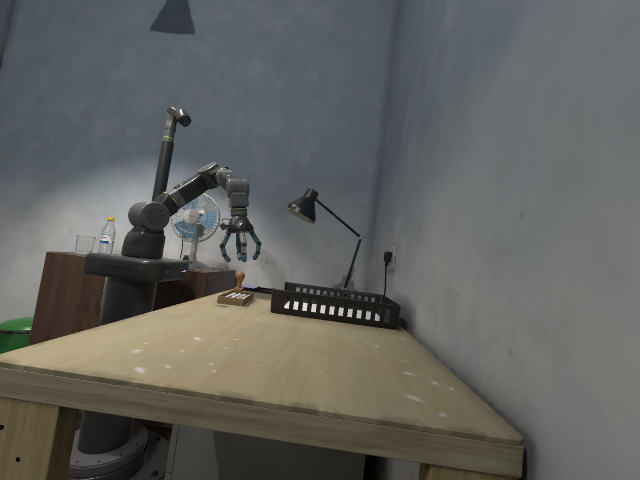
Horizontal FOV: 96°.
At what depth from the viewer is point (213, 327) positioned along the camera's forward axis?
0.559 metres

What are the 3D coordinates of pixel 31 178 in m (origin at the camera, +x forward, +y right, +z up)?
(1.882, -1.883, 0.401)

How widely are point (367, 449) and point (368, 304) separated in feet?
1.530

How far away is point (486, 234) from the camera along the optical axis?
17.43 inches

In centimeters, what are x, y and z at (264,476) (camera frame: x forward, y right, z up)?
(80.1, -15.4, -65.7)

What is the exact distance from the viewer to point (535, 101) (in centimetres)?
36.6

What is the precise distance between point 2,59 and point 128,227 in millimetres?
1478

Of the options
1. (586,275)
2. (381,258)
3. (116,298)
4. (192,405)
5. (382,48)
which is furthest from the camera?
(382,48)

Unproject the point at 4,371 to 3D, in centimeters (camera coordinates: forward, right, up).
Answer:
(31.7, -34.7, -14.5)

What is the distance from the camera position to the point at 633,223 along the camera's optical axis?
0.745 ft

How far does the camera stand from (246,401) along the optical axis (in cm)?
30.5

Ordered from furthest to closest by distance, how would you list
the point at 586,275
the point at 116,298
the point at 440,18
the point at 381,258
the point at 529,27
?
the point at 381,258
the point at 116,298
the point at 440,18
the point at 529,27
the point at 586,275

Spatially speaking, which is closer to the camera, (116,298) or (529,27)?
(529,27)

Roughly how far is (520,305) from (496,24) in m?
0.478

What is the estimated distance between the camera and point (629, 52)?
0.815 ft

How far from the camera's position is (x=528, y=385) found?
317 mm

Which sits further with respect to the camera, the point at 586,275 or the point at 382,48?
the point at 382,48

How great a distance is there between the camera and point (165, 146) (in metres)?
1.334

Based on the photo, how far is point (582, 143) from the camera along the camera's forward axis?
0.936ft

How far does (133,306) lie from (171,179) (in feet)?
3.382

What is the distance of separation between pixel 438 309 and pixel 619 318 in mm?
372

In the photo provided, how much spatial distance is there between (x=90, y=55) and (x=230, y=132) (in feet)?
3.631

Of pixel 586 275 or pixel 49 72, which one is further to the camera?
pixel 49 72
